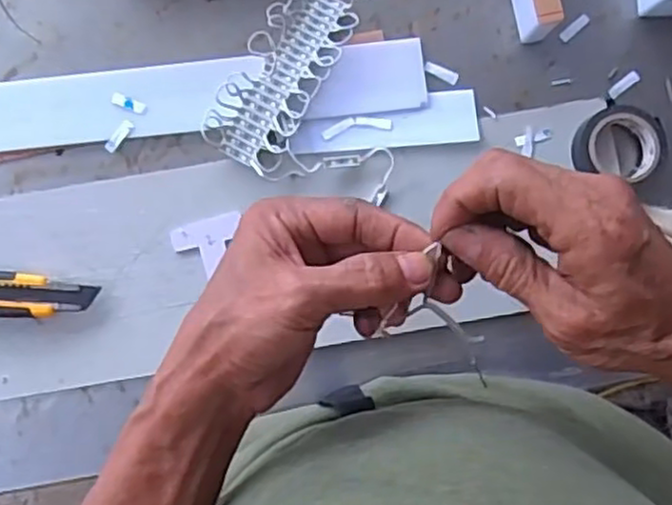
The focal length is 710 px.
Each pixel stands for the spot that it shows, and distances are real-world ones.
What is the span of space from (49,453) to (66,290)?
113mm

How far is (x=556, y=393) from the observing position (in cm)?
42.1

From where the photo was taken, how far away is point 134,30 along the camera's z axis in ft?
1.657

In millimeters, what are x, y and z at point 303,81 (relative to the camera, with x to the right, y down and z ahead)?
(-23, -118, 484)

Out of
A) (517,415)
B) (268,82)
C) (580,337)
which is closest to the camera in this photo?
(580,337)

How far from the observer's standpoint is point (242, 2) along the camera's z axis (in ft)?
1.676

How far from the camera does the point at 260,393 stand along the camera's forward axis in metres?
0.335

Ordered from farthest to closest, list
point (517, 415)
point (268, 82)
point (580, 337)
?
point (268, 82) > point (517, 415) > point (580, 337)

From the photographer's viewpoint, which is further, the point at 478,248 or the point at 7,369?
the point at 7,369

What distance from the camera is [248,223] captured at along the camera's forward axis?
332mm

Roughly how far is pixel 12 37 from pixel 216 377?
33.5 cm

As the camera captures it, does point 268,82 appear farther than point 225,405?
Yes

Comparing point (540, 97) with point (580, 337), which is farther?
point (540, 97)

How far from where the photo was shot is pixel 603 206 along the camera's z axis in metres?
0.290

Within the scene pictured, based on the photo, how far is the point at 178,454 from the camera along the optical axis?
31.8cm

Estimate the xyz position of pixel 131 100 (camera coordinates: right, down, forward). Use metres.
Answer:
(-0.145, -0.107, 0.494)

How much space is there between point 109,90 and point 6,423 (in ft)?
0.790

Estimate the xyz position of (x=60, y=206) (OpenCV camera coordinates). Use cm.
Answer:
(-19.4, -3.3, 49.6)

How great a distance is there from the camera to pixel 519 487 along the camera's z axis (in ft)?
0.942

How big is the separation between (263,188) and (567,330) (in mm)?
258

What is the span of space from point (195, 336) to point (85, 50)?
289 mm

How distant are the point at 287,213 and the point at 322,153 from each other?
167 millimetres

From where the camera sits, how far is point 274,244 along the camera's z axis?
32.7 cm
